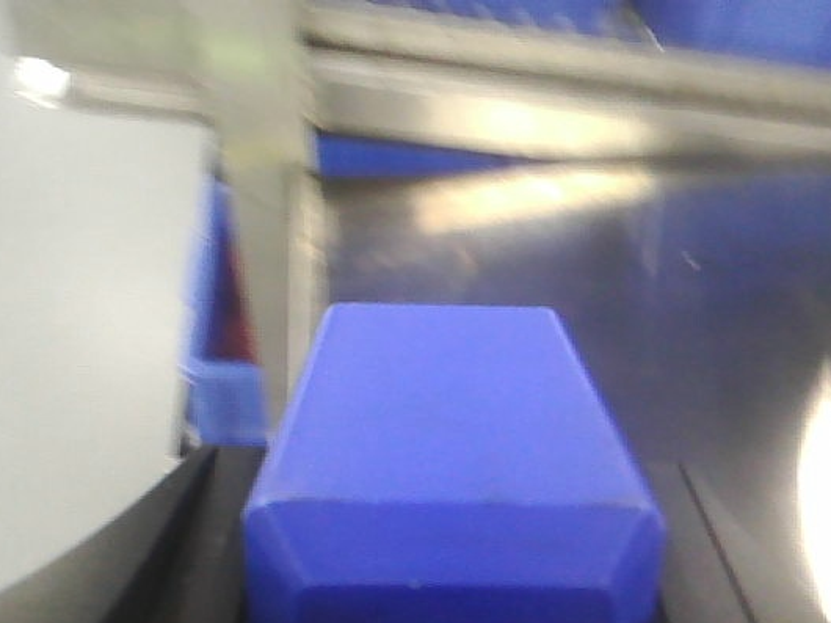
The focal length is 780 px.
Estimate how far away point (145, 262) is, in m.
1.518
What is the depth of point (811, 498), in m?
0.379
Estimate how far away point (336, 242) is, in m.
0.499
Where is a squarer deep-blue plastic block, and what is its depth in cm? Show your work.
Pixel: (452, 517)
Edges: (245, 525), (662, 531)
Apparent span = sqrt((662 - 245)**2 + (531 - 525)**2) = 417 px
Real span ~ 4.2 cm
Distance = focal length * real span / apparent span = 780 * 4.2 / 417 = 7.9 cm
